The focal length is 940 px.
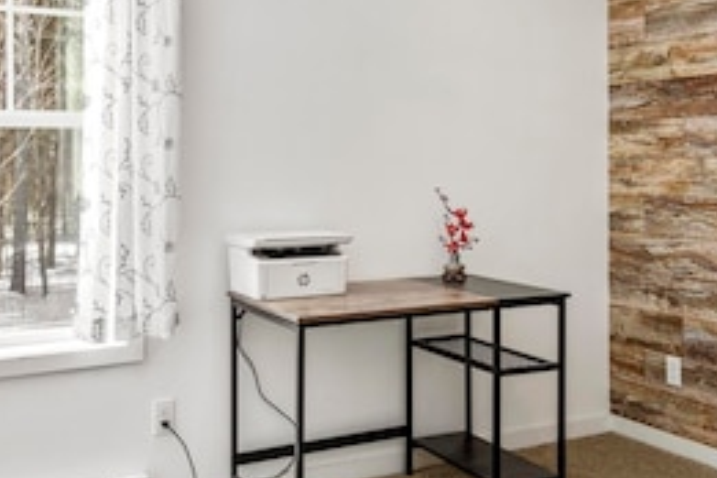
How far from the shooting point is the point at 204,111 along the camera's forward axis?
10.9 ft

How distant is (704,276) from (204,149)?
2.02 metres

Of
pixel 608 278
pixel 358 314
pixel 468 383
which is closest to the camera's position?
pixel 358 314

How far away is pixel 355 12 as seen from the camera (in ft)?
11.7

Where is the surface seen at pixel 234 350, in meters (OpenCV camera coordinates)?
(-0.43, 0.39, 3.38)

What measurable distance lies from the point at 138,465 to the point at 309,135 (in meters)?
1.30

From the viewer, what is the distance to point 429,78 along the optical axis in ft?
12.3

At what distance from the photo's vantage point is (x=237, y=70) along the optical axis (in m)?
3.35

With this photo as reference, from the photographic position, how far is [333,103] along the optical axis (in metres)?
3.54

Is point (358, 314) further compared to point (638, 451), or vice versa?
point (638, 451)

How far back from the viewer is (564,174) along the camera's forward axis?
13.4 ft

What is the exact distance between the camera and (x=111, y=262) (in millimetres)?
3091

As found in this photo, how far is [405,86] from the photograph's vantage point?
3.69 metres

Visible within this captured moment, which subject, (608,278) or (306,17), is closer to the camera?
(306,17)

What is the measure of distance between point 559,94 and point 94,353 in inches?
86.7

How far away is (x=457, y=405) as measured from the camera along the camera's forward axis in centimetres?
390

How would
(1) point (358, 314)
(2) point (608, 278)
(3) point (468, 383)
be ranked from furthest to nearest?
(2) point (608, 278) → (3) point (468, 383) → (1) point (358, 314)

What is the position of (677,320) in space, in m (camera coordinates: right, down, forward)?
(1.32, 0.33, 3.88)

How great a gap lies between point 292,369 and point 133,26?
4.46 ft

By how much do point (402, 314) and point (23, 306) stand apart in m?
1.29

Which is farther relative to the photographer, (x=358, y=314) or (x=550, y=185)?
(x=550, y=185)

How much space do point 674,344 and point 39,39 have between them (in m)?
2.72

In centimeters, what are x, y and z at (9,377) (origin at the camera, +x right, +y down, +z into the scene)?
(-110, 43, 306)
